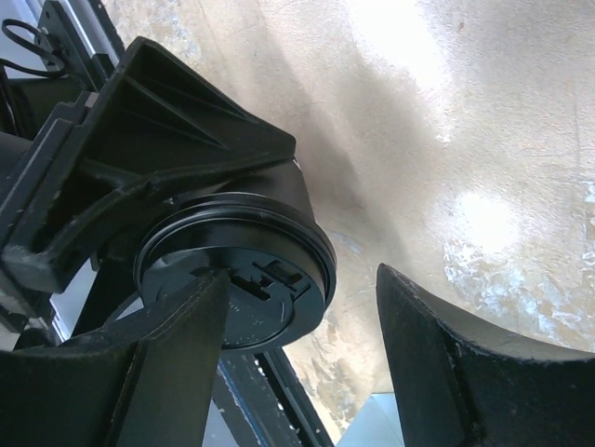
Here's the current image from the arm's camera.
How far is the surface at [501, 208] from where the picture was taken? 18.5 cm.
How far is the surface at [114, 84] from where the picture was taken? 12.9 cm.
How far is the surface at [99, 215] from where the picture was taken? 11.0 cm.
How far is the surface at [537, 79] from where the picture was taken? 15.8 cm.
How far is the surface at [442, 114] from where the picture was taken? 18.6 cm.
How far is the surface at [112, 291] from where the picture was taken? 20.3 cm.
